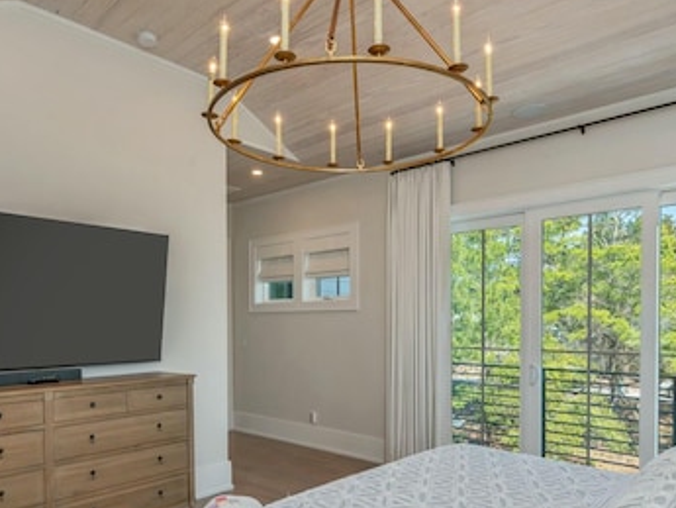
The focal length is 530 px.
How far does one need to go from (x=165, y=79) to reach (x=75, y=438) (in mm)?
2492

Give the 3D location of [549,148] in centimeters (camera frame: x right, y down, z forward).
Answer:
(158, -76, 405)

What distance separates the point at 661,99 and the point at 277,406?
450cm

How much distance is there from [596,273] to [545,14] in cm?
178

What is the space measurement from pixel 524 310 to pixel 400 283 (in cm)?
111

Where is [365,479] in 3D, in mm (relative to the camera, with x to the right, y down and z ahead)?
(112, 929, 2064)

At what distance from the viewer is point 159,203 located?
3.81 m

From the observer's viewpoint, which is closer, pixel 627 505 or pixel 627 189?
pixel 627 505

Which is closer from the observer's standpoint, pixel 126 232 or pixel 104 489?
pixel 104 489

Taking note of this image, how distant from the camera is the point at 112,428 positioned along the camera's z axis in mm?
2969

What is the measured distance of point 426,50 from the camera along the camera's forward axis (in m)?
3.29

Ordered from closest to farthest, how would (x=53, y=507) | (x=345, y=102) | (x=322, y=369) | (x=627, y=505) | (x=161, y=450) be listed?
(x=627, y=505) < (x=53, y=507) < (x=161, y=450) < (x=345, y=102) < (x=322, y=369)

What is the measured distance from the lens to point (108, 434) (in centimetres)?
295

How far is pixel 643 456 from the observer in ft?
11.1

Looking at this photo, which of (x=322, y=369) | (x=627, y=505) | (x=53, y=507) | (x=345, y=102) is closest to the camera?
(x=627, y=505)

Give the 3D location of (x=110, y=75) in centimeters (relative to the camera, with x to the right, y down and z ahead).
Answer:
(-149, -114, 364)

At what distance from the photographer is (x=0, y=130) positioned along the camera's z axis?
10.3ft

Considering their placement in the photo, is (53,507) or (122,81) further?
(122,81)

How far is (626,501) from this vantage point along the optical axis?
1311 millimetres

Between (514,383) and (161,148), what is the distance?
10.5ft

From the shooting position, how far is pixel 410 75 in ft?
11.8

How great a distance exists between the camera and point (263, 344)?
6.05m

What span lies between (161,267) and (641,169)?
327 centimetres
